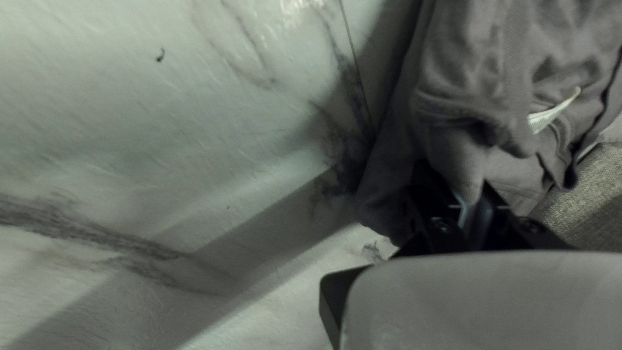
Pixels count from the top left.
[INFO] farther from lens, the surface at column 152, row 205 or the surface at column 194, row 260: The surface at column 194, row 260
[INFO] the surface at column 135, row 266 / the surface at column 242, row 320 distance: 10.8 centimeters
[INFO] viewer distance to the surface at column 468, row 138: 13.7 centimeters
[INFO] range to the surface at column 242, row 320: 25.2 centimeters
[INFO] closest between the surface at column 447, row 22 and the surface at column 135, row 266: The surface at column 447, row 22
[INFO] the surface at column 389, row 77 distance from lens: 16.7 centimeters
